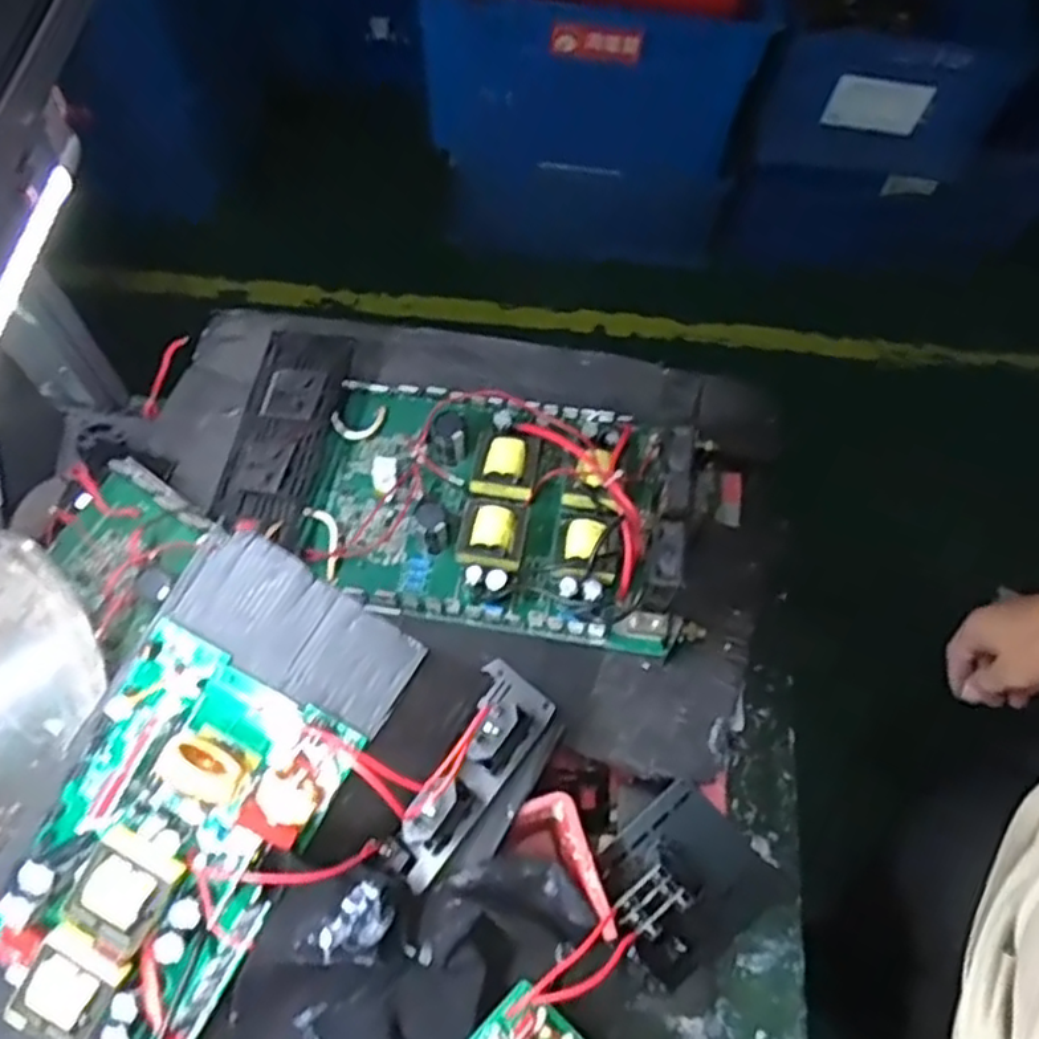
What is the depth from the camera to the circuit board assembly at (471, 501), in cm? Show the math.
Opposite edges: (314, 483), (683, 543)
True size parallel to the image plane ~ 27.1 cm
Size in the image = sqrt((683 - 314)**2 + (543 - 483)**2) = 374 px
Focal length ~ 850 px
Depth = focal length * true size / size in the image = 850 * 27.1 / 374 = 61.6 cm
